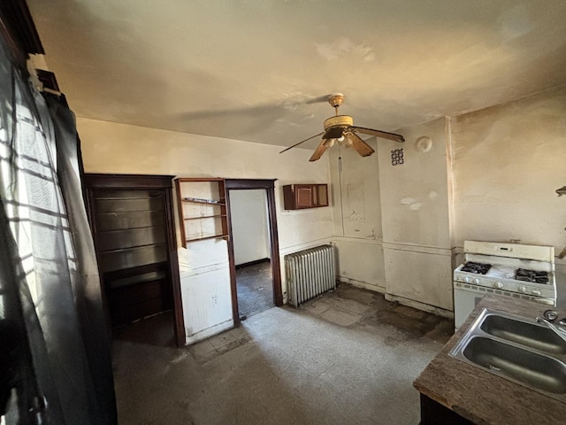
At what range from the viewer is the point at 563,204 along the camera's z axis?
2393mm

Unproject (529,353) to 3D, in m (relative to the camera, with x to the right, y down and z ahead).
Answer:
(1.23, 0.71, 1.20)

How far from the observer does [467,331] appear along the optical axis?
1.37 m

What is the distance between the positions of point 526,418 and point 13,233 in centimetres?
174

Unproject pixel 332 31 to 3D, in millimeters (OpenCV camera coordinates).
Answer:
(279, -1010, 1332)

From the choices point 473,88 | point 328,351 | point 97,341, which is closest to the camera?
point 97,341

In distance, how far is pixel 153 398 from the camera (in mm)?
2133

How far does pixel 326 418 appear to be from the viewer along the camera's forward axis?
1840 millimetres

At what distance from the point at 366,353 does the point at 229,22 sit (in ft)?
10.0

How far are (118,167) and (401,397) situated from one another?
3425mm

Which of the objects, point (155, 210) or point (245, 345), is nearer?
point (245, 345)

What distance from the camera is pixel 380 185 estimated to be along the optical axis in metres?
3.65

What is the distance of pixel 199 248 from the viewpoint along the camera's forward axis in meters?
3.03

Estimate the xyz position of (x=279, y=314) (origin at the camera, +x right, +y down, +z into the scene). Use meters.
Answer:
(-0.06, 1.52, 3.54)

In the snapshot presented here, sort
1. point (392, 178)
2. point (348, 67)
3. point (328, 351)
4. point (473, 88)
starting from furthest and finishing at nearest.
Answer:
point (392, 178)
point (328, 351)
point (473, 88)
point (348, 67)

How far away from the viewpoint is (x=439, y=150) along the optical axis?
119 inches

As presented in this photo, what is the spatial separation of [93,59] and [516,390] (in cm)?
274

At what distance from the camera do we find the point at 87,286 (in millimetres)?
1194

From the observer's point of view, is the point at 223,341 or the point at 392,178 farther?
the point at 392,178

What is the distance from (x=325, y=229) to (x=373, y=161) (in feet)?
4.88

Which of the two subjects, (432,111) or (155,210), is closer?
(432,111)

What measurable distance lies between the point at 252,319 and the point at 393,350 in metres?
1.86

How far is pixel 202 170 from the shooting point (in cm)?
307
